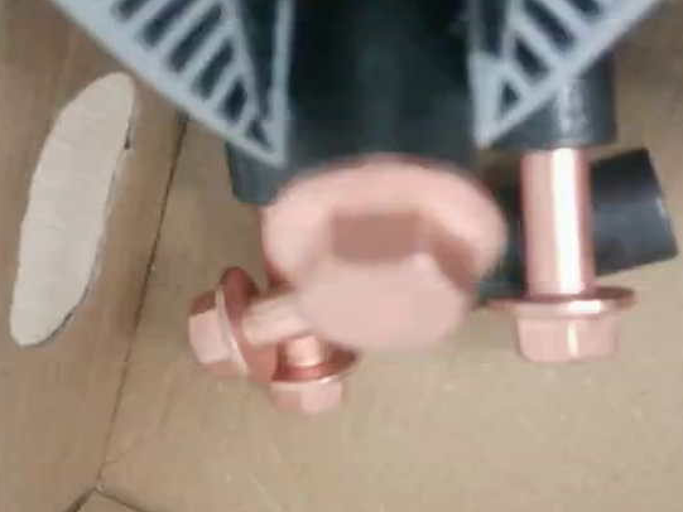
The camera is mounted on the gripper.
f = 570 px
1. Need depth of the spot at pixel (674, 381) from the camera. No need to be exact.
0.15 metres.
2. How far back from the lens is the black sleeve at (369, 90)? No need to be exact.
0.11 metres.
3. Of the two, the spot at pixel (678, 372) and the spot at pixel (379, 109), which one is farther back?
The spot at pixel (678, 372).
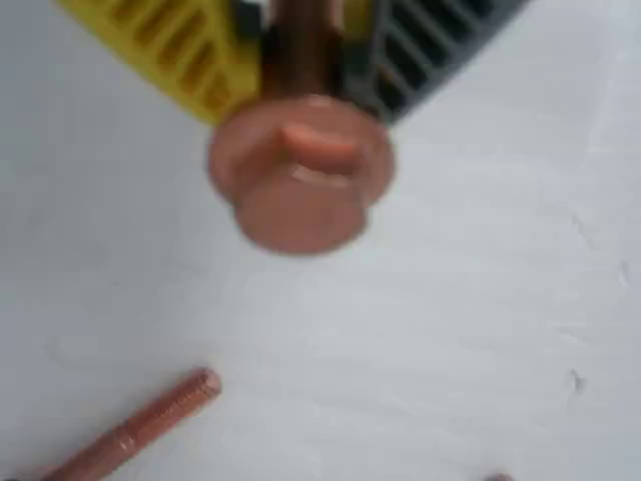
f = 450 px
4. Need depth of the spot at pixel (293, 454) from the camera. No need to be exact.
0.22 metres.
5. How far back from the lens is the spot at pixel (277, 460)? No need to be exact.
0.22 metres.
